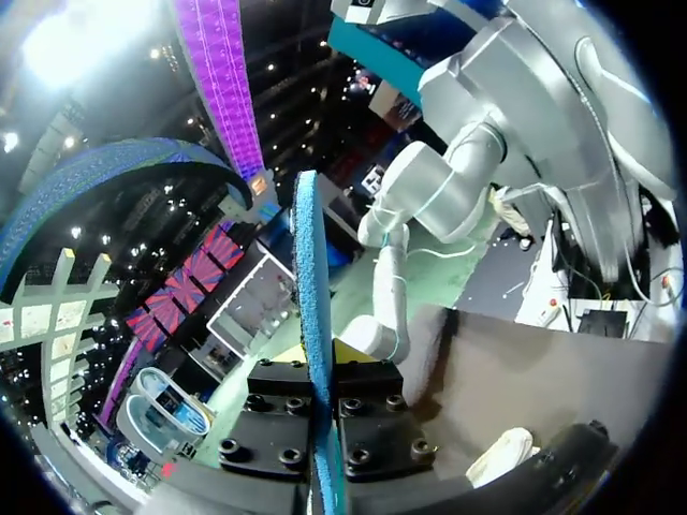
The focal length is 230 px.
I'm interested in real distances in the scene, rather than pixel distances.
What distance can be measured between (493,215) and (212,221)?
7.295m

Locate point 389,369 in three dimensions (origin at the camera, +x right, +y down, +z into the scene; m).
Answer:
(0.021, 0.045, 0.081)

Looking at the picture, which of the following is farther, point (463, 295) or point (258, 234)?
point (258, 234)

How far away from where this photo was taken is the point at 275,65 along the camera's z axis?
3891 millimetres

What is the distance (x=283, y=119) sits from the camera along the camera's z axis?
5.767 meters

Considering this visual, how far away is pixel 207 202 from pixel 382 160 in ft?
17.764

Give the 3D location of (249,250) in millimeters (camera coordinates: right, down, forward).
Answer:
(-2693, -194, 6783)

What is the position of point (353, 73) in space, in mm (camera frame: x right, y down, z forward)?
(562, -5675, 5337)

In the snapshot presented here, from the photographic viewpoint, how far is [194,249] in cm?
641.0

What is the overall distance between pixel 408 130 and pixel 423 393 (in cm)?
589.7

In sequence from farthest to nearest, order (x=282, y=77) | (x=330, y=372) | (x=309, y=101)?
(x=309, y=101)
(x=282, y=77)
(x=330, y=372)

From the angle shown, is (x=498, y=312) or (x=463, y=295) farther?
(x=463, y=295)

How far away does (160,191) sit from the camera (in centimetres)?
410.4

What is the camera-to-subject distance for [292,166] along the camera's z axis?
257.37 inches

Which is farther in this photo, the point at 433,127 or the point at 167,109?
the point at 167,109

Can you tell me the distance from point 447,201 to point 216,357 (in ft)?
27.150

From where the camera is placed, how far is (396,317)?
20.07 inches

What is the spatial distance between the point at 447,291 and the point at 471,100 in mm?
2147

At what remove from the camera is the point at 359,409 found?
64 mm

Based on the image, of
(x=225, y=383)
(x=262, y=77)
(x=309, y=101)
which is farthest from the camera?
(x=225, y=383)

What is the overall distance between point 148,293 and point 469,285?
8774mm

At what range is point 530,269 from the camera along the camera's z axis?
4.246 ft

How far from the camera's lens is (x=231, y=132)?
4.575 m
